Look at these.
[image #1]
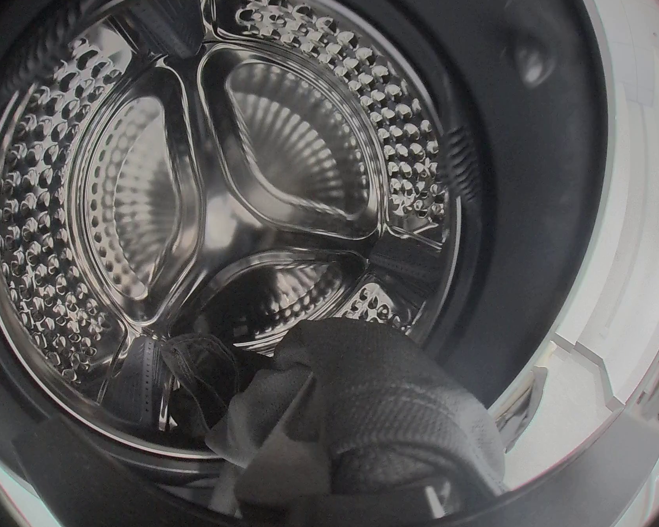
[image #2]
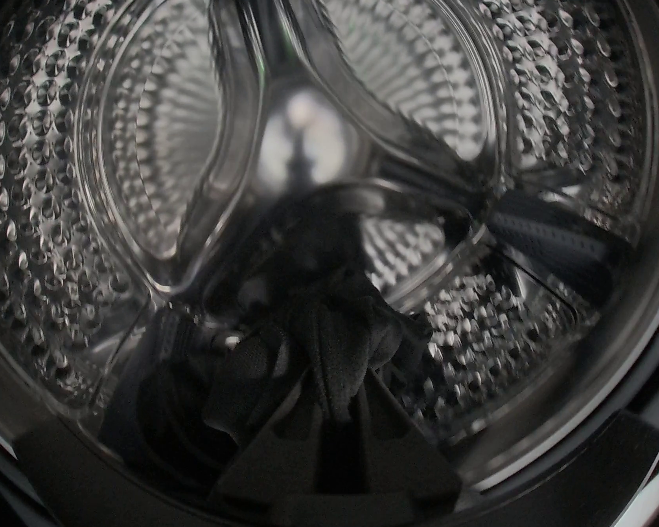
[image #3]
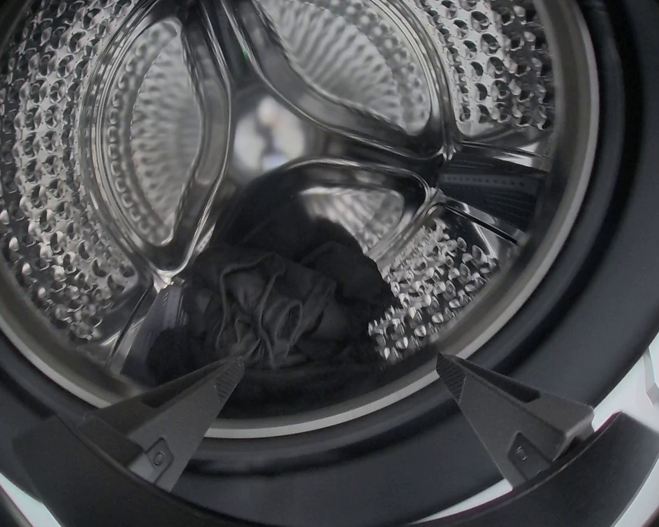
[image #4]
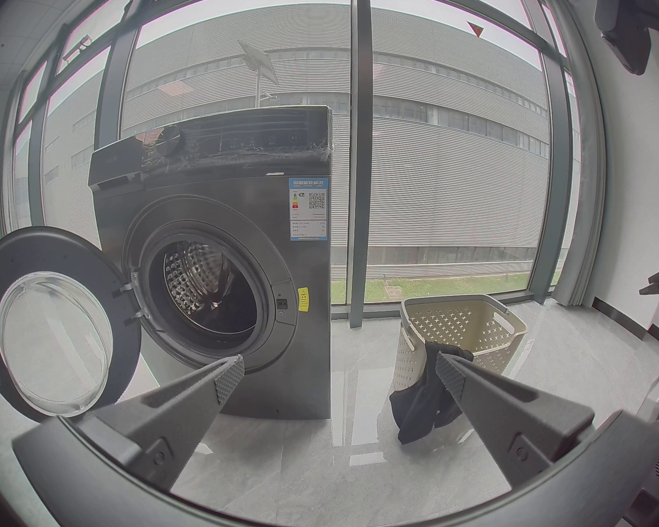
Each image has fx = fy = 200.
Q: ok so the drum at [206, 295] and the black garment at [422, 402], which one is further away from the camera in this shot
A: The drum.
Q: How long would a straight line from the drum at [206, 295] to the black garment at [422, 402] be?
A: About 68.0 centimeters.
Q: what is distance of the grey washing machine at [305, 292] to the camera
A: About 40.1 centimeters.
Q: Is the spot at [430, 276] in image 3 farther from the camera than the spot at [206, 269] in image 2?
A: Yes.
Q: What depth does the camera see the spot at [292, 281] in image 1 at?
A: About 35.0 centimeters.
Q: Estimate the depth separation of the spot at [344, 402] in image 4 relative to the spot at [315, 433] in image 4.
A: About 11.4 centimeters.
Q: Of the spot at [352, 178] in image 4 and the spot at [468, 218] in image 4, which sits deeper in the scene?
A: The spot at [468, 218] in image 4.
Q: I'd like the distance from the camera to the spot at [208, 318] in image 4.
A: About 56.6 centimeters.
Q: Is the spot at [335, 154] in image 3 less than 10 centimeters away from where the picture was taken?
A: No.
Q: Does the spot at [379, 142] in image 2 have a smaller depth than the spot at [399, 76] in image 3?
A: Yes.
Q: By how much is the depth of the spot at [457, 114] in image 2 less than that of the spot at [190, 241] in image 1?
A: 6.2 centimeters.
